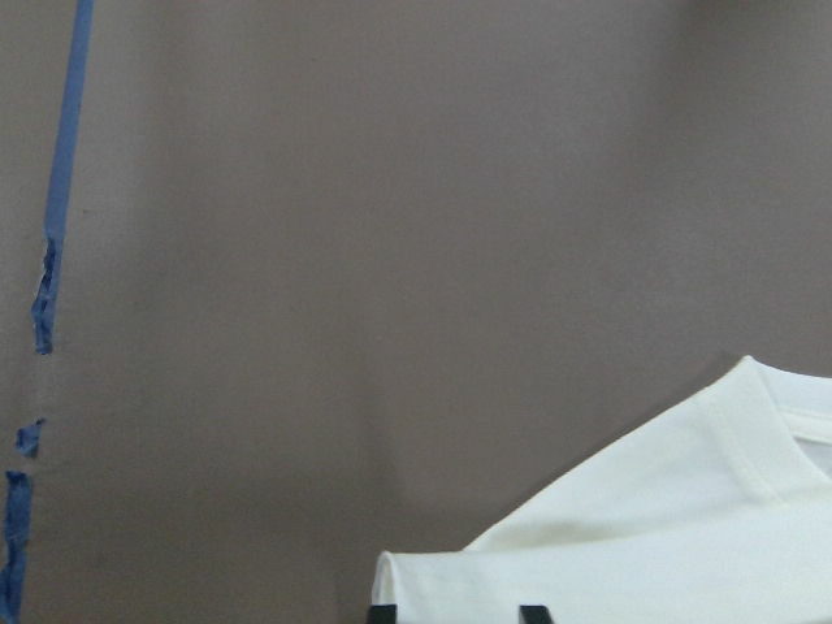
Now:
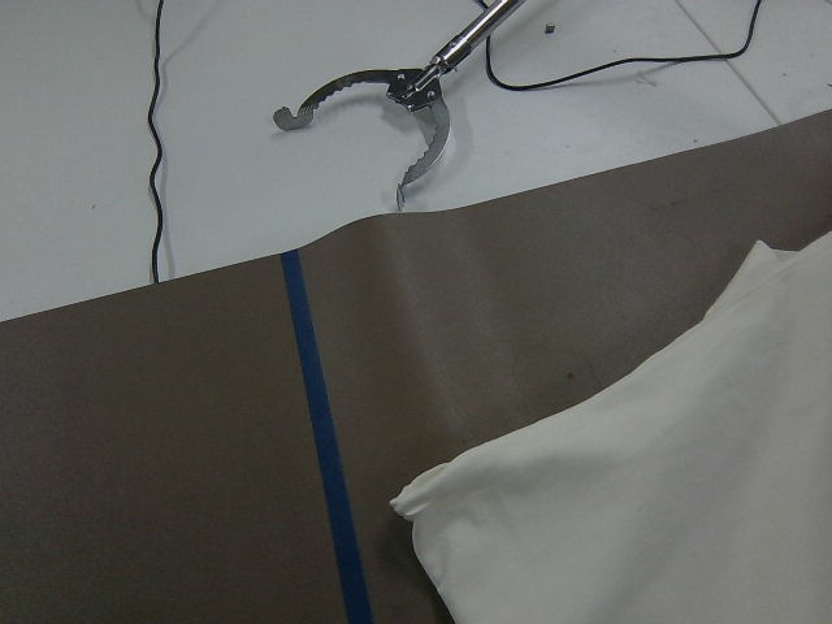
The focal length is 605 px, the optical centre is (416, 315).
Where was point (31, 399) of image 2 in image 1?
out of view
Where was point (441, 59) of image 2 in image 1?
out of view
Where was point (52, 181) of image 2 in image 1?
out of view
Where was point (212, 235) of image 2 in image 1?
out of view
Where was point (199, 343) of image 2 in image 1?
out of view
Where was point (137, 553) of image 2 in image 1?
out of view
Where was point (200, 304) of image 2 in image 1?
out of view
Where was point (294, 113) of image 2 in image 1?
out of view
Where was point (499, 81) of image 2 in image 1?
out of view
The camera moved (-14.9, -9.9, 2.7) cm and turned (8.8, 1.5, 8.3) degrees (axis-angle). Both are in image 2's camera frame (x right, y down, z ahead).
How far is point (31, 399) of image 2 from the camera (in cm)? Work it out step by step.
Same point in image 1: out of view, so can't triangulate
Depth ≈ 30.5 cm
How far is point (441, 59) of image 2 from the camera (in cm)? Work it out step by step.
Same point in image 1: out of view, so can't triangulate
Depth ≈ 53.0 cm
